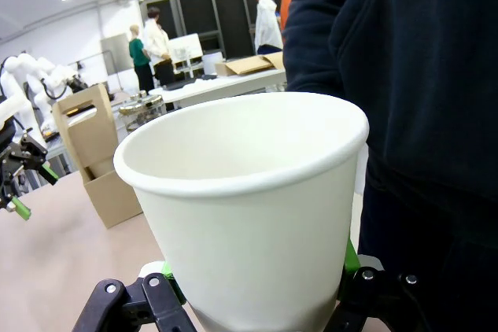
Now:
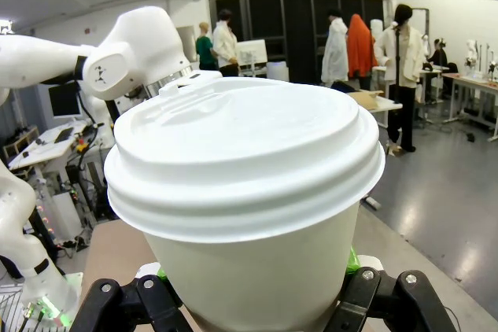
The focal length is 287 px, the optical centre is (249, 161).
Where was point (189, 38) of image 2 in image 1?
[124, 45]
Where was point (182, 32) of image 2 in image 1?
[116, 41]
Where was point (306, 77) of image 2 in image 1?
hidden
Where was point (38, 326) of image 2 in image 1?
out of view
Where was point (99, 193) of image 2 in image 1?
hidden
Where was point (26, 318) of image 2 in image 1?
out of view
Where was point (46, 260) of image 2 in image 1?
out of view
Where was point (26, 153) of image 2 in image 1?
out of view
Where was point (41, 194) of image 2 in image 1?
out of view
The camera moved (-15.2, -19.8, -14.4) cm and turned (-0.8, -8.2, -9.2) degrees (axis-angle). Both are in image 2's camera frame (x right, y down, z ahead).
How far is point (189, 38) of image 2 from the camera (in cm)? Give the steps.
Same point in image 1: (124, 45)
Lens distortion: too large to triangulate
Estimated depth ≈ 572.3 cm
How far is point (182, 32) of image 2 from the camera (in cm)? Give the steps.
Same point in image 1: (116, 41)
Lens distortion: too large to triangulate
Estimated depth ≈ 566.2 cm
